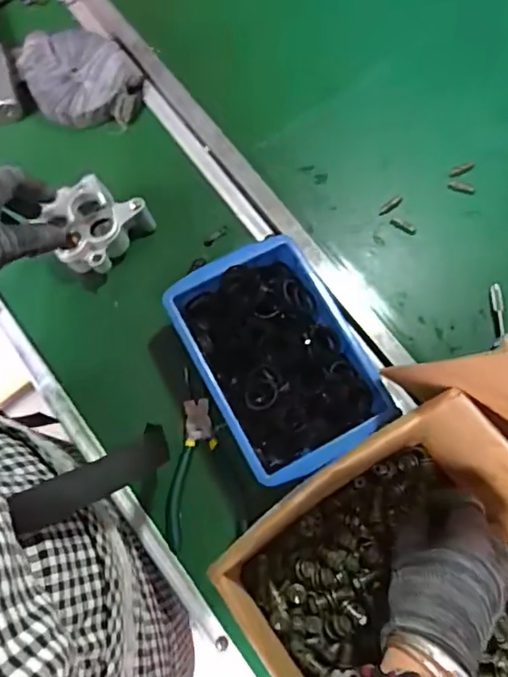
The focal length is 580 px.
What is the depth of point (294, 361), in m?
0.512
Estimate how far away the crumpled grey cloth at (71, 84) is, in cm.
63.4
